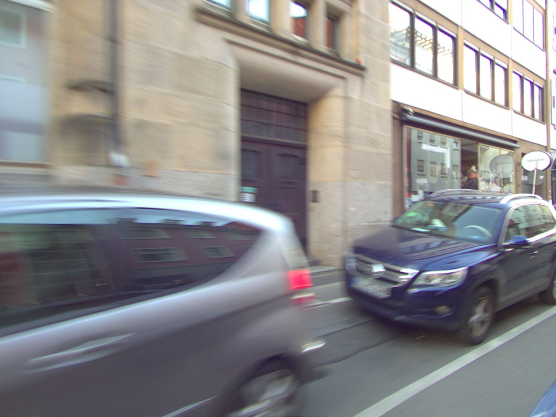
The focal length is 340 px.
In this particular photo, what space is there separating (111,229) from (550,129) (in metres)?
19.1

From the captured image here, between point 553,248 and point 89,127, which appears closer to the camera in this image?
point 89,127

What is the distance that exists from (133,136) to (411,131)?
8259 mm

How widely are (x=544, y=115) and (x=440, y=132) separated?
934cm

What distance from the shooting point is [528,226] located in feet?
15.3

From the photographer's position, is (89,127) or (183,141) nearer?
(89,127)

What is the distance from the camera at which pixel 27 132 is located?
16.1ft

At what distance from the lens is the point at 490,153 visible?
46.0ft

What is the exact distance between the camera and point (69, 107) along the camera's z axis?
4718 mm

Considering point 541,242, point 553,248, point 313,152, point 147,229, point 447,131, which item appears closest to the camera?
point 147,229

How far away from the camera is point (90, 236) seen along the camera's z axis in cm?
173

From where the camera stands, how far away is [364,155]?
292 inches

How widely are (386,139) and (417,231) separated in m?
3.89

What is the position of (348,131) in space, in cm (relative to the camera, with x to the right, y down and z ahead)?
(149, -155, 714)

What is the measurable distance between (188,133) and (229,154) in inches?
27.9

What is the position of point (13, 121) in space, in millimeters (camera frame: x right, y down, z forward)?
(-3550, -1125, 4809)

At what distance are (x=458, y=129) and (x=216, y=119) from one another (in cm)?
808

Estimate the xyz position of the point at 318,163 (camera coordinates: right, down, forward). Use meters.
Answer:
(0.87, -0.92, 7.34)

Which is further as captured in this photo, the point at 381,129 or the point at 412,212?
the point at 381,129

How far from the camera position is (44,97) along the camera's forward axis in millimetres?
5013

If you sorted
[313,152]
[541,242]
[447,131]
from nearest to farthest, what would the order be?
[541,242] < [313,152] < [447,131]

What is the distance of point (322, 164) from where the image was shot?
7.26m

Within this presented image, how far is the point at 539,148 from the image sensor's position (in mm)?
14309
